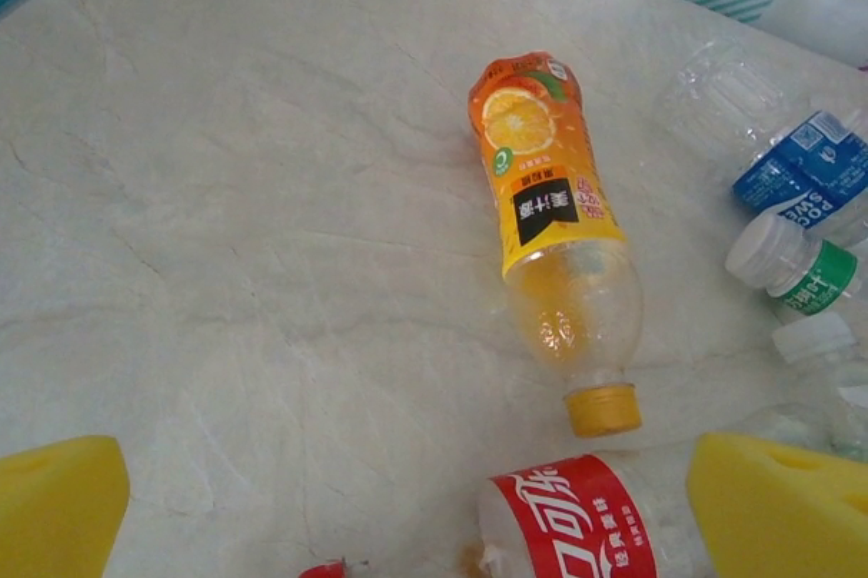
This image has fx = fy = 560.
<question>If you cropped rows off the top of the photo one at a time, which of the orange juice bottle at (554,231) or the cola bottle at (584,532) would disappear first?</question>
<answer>the orange juice bottle</answer>
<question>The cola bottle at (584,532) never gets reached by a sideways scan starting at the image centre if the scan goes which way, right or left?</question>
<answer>left</answer>
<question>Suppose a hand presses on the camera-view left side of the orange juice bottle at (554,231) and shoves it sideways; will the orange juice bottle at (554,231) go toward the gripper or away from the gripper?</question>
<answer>away from the gripper</answer>
